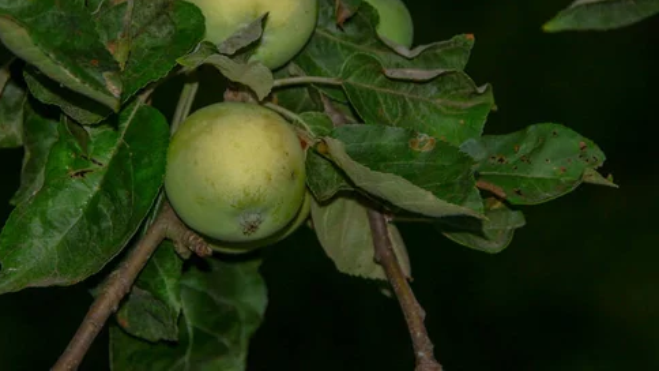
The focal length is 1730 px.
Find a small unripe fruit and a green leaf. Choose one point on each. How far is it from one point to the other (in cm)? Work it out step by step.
Small unripe fruit: at (236, 172), depth ≈ 72.0 cm
Green leaf: at (85, 202), depth ≈ 71.1 cm
Offset across the image ≈ 6.3 cm
Depth offset = 72.0 − 71.1 = 0.9 cm
Straight-line distance = √(offset across the image² + depth offset²) = √(6.3² + 0.9²) = 6.4 cm
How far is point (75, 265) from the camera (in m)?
0.696
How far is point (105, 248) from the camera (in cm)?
70.1
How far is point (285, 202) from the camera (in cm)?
73.1
